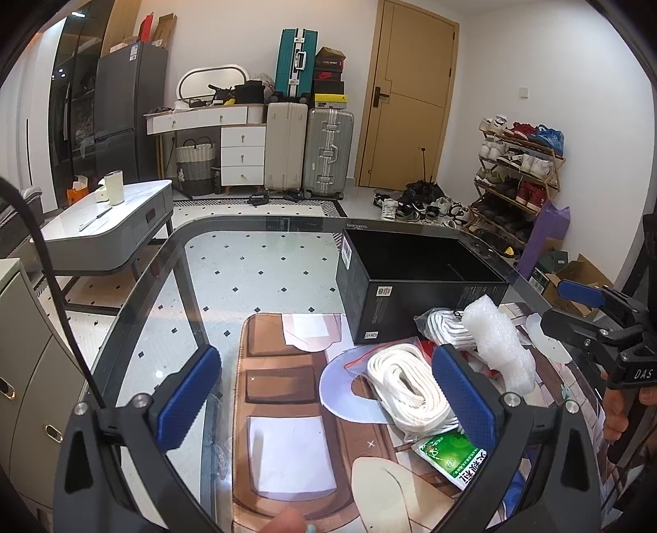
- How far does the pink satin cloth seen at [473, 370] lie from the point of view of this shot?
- not in the image
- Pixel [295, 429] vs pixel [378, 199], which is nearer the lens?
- pixel [295, 429]
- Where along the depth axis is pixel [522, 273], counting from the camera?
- 1.217 m
